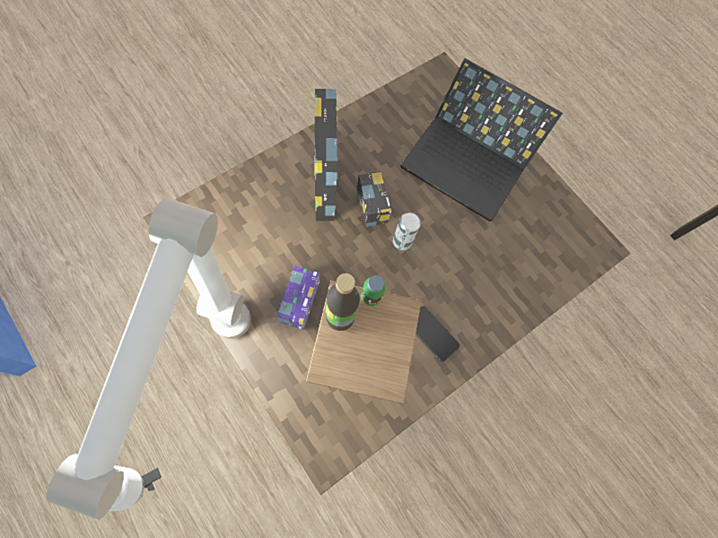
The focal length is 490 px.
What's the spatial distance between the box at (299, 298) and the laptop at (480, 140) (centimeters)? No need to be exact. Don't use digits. Seventy-three centimetres.
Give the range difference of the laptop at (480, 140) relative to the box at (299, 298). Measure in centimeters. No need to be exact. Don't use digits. Twenty-six centimetres.
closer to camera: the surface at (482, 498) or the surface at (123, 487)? The surface at (123, 487).
